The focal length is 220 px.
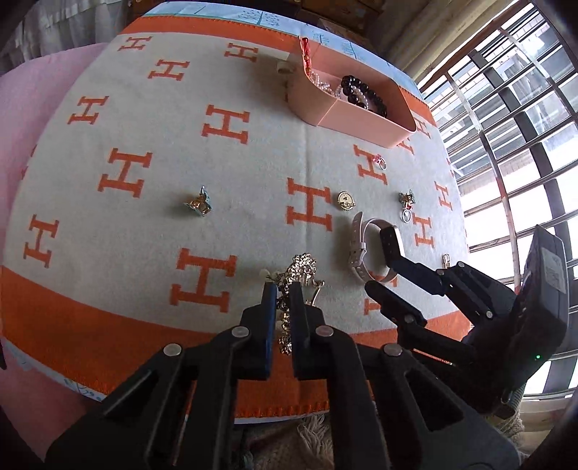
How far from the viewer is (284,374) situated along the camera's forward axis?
15.6cm

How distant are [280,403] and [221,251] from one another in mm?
141

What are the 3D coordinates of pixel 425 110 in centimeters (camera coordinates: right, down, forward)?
(32.5, -26.8, 38.5)

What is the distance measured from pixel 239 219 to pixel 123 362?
15.6 centimetres

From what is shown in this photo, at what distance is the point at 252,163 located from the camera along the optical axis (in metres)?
0.20

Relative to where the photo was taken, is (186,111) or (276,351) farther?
(186,111)

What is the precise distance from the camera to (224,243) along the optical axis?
0.17m

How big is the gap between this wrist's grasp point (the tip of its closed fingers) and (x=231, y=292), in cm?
5.3

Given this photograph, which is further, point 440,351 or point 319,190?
point 319,190

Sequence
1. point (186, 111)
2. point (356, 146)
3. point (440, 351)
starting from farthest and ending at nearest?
point (356, 146)
point (186, 111)
point (440, 351)

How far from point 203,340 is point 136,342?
0.06 meters

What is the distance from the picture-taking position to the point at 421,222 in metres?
0.26

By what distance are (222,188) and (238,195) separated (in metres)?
0.01

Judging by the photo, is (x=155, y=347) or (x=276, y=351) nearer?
(x=155, y=347)

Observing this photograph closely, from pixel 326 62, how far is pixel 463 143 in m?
0.65

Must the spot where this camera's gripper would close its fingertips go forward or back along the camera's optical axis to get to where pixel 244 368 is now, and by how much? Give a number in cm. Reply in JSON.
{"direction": "back", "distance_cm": 6.5}

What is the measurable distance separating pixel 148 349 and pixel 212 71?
29.3 cm

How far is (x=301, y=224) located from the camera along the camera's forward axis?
19.7 cm

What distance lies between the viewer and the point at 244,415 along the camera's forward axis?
0.13 meters

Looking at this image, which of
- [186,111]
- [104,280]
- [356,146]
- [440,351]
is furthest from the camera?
[356,146]

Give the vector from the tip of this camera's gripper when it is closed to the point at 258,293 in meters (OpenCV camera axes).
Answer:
(-0.019, 0.017, 0.039)

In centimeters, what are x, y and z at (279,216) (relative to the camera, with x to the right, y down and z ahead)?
(-0.4, -0.9, 19.2)

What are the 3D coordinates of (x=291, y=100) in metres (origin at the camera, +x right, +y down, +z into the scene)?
(0.009, -0.143, 0.225)

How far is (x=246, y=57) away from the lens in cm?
23.8

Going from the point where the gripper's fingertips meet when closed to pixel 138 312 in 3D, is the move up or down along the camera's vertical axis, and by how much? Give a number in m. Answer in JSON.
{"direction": "down", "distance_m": 0.030}

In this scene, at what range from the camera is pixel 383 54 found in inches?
25.20

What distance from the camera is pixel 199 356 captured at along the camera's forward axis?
0.07 m
